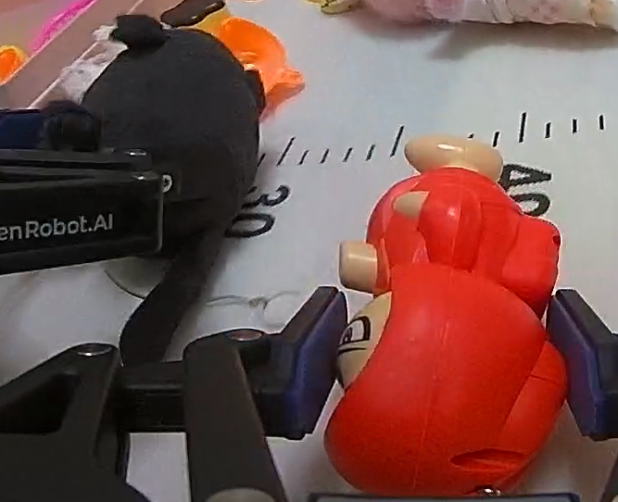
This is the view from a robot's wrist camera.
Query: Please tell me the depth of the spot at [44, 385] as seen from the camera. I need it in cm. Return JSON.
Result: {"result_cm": 8.9}
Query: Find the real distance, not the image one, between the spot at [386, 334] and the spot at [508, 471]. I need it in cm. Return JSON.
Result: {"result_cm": 3.1}
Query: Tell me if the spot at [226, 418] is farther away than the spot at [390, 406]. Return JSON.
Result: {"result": false}
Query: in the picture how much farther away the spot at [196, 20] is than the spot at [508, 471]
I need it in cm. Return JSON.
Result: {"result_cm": 22.8}
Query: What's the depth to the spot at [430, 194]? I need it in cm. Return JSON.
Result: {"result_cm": 13.4}
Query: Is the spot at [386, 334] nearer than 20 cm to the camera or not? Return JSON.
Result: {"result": true}
